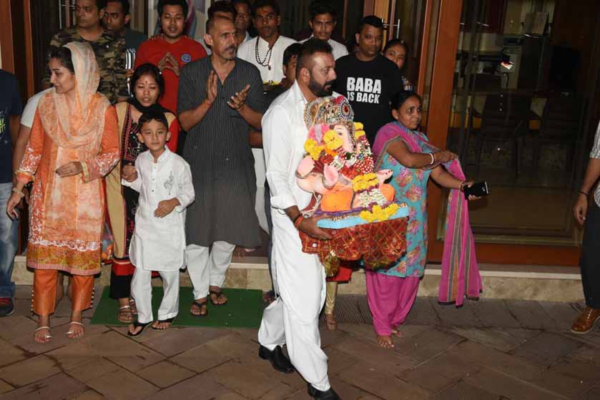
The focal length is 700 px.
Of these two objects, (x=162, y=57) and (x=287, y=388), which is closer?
(x=287, y=388)

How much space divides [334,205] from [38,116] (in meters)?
2.21

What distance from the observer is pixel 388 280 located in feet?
16.8

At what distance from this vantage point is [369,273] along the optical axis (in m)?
5.20

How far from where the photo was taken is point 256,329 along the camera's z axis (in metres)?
5.25

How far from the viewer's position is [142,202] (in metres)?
4.95

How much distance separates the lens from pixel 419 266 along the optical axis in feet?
16.9

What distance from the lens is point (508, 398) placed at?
450 centimetres

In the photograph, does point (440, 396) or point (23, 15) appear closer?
point (440, 396)

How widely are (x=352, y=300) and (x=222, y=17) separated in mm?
2510

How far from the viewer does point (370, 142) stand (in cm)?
543

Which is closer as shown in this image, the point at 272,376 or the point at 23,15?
the point at 272,376

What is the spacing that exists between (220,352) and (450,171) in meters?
2.14

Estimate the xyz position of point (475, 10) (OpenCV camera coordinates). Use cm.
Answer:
(147, -158, 588)

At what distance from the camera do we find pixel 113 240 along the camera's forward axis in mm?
5215

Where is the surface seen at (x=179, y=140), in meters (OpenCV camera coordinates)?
(-0.96, -0.48, 5.65)

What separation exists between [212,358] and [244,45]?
3.05 m

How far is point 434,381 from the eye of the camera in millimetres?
4648

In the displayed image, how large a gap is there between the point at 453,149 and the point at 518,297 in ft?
4.58

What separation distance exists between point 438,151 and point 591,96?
2.03 m

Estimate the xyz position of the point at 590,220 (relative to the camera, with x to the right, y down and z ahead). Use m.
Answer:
(2.26, 0.16, 5.49)
